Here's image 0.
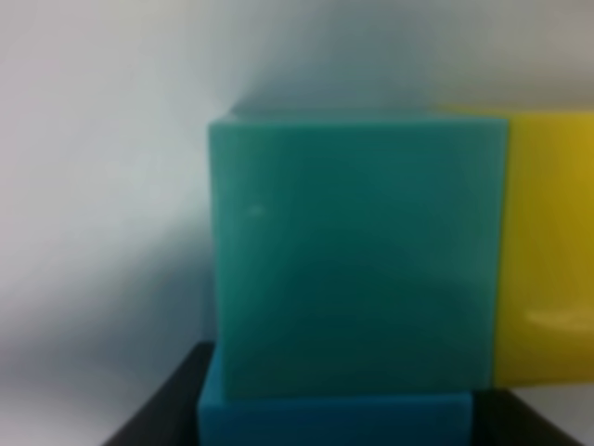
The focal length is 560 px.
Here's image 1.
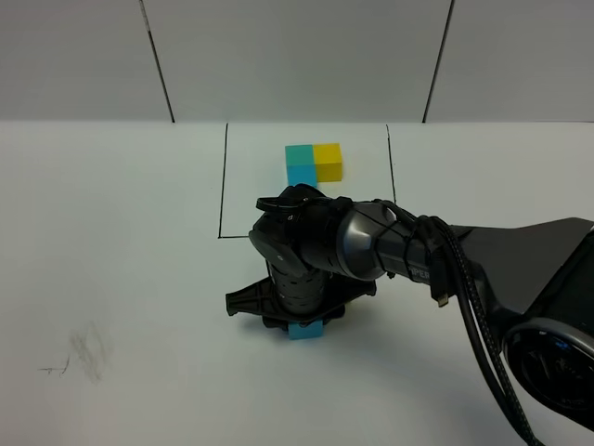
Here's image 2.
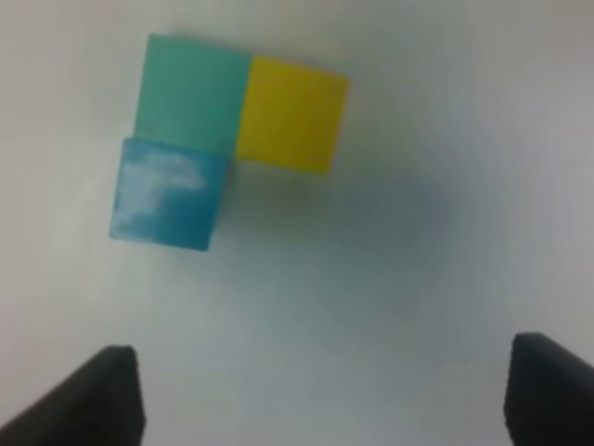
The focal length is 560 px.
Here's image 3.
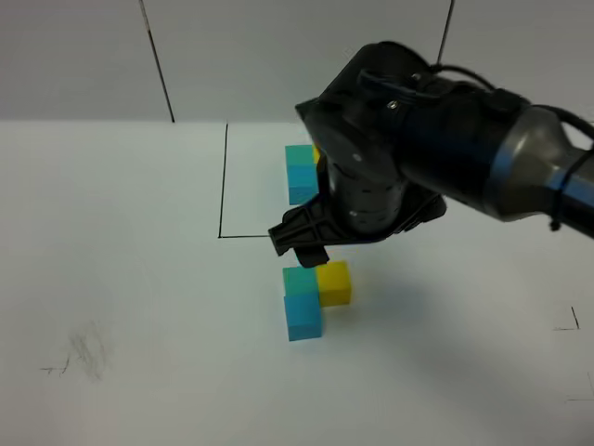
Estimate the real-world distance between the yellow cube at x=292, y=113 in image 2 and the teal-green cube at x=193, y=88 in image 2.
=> 42 mm
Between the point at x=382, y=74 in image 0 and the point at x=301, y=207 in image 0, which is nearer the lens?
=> the point at x=301, y=207 in image 0
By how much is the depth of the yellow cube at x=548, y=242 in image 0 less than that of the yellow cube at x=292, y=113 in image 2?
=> 156 mm
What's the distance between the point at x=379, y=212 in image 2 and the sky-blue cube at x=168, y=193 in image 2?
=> 109 mm
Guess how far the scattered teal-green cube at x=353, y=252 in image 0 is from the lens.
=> 79 mm
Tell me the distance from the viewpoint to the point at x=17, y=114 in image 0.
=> 109 mm
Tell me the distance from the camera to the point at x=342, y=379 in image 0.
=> 84 mm
